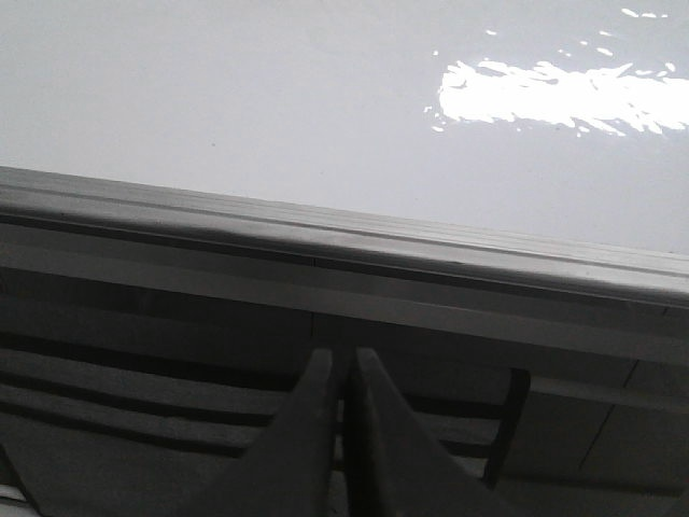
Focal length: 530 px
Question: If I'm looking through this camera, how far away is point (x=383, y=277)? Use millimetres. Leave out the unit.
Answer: 250

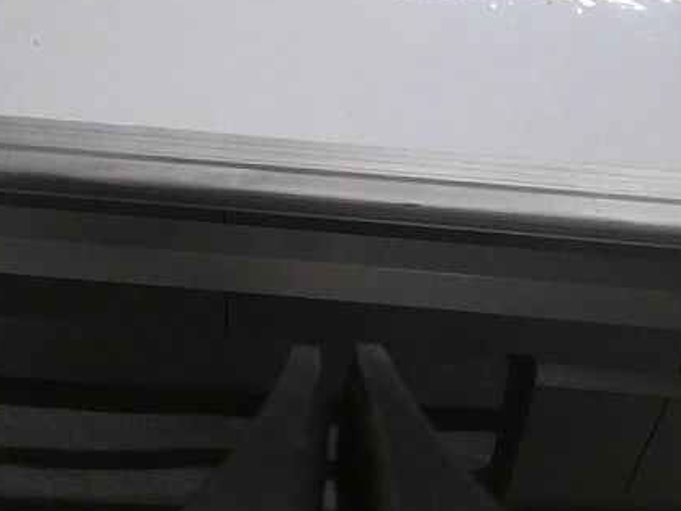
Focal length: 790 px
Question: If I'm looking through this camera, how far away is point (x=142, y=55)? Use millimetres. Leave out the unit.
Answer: 243

